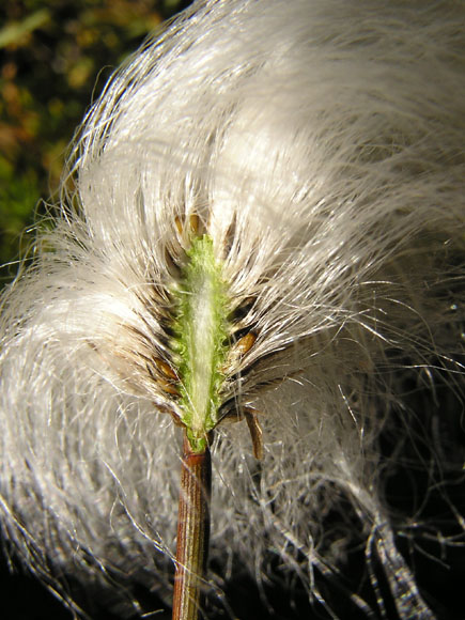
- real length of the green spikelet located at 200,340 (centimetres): 1
